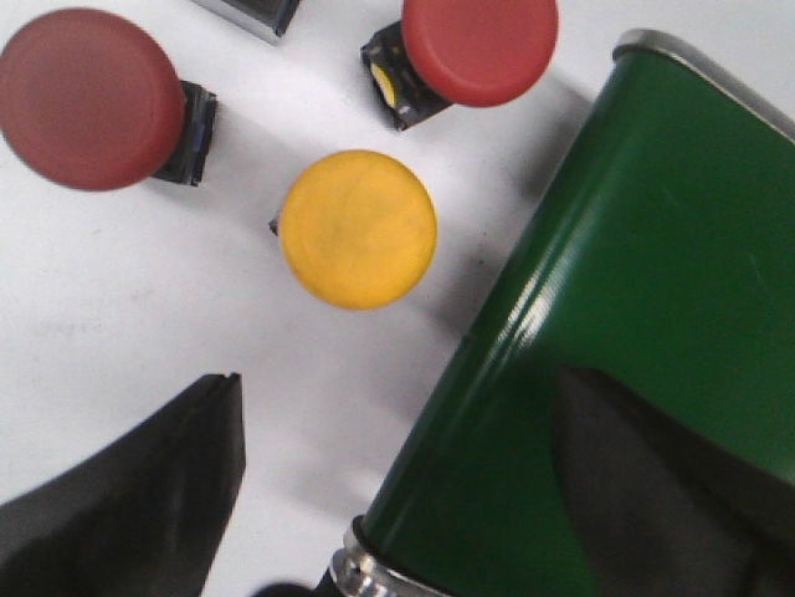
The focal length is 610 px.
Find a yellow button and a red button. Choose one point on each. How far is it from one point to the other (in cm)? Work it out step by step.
Yellow button: pixel (357, 220), depth ~ 14.6 cm
Red button: pixel (478, 52), depth ~ 14.6 cm
Gap across the image ~ 4.9 cm
Depth gap = 14.6 - 14.6 = 0.0 cm
Straight-line distance = sqrt(gap across the image**2 + depth gap**2) = sqrt(4.9**2 + 0.0**2) = 4.9 cm
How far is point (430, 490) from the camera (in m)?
0.16
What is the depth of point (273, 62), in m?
0.21
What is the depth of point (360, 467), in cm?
23.1
